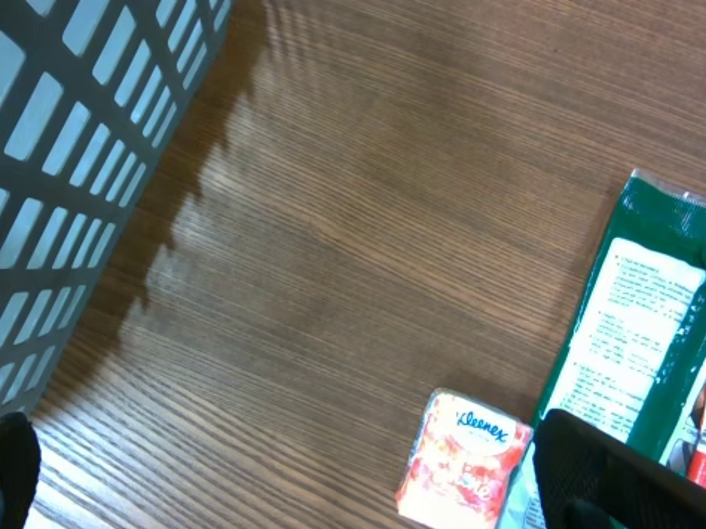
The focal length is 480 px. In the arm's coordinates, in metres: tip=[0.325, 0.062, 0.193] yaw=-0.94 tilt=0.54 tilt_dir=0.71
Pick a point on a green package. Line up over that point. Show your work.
Green package: at (666, 332)
Where the gripper would land: (302, 349)
Offset right in the image ≈ 0.210 m
Offset up in the image ≈ 0.013 m
Image right, in the arm's axes = (cos(yaw), sin(yaw)) = (cos(-0.94), sin(-0.94)) = (0.590, -0.808)
Image up, in the arm's axes = (-sin(yaw), cos(yaw)) = (0.808, 0.590)
Move = offset right * image right + offset up * image up = 0.210 * (0.590, -0.808) + 0.013 * (0.808, 0.590) = (0.134, -0.162) m
Goal = tip + move = (0.325, 0.062) + (0.134, -0.162) = (0.459, -0.100) m
Distance to move = sqrt(0.134^2 + (-0.162)^2) = 0.210 m
Lined up before moving (within 0.02 m)? 0.210 >= 0.02, so no
